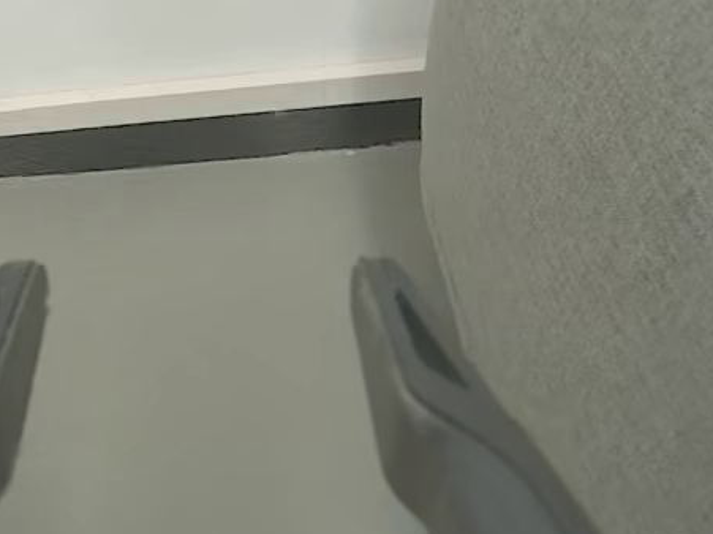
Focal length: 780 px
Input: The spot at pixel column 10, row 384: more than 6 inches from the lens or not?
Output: No
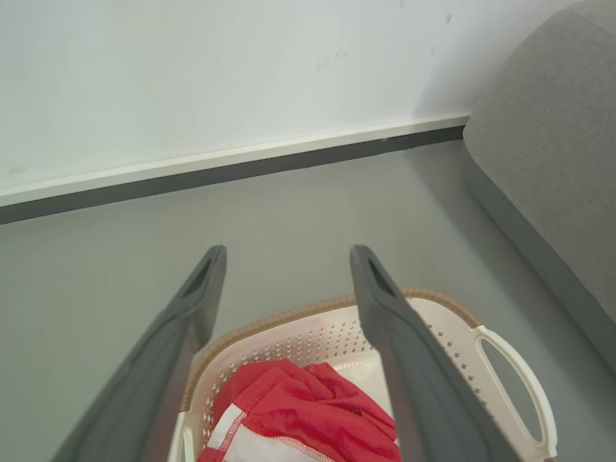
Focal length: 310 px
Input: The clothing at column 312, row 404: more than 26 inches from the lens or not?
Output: No
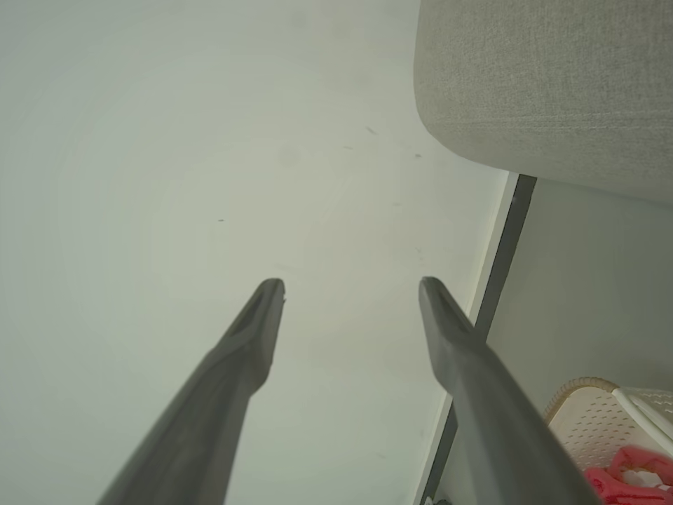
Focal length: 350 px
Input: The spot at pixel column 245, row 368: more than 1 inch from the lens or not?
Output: Yes
